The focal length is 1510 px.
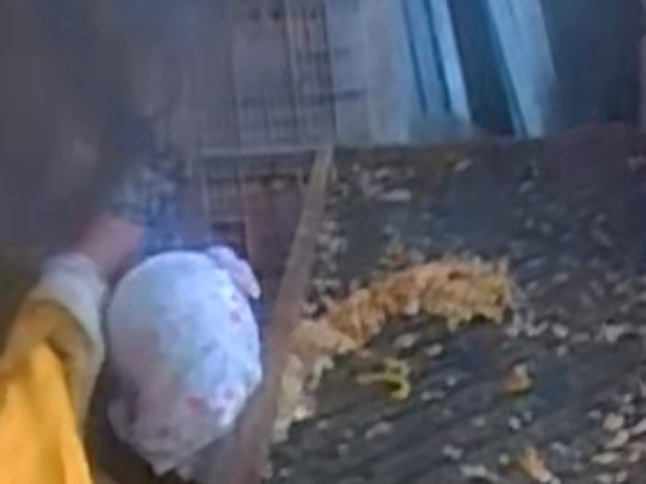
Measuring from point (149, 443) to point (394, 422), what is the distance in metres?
0.218

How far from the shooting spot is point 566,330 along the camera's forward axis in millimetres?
1547

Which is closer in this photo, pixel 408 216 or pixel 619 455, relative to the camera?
pixel 619 455

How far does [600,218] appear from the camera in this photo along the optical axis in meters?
1.858

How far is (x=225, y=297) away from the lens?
4.305 feet

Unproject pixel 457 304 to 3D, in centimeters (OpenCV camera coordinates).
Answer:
(14.4, 6.7, 162.5)

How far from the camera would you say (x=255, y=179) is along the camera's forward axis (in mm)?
2579

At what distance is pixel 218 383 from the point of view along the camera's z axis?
1291 millimetres

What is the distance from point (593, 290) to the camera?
1636mm

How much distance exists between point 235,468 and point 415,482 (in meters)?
0.164

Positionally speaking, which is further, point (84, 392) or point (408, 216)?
point (408, 216)

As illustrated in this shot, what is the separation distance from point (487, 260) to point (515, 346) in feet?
0.722

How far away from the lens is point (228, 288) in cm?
132.6

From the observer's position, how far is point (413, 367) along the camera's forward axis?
58.09 inches

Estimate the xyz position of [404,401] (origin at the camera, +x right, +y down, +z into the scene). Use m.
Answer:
(0.075, 0.149, 1.408)

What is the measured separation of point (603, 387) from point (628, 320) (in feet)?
0.610

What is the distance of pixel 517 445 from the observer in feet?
4.240

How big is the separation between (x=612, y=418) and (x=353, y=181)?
0.813 metres

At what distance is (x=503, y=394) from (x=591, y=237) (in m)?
0.416

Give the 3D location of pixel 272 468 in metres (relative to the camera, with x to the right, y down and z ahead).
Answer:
(-0.043, 0.191, 1.274)
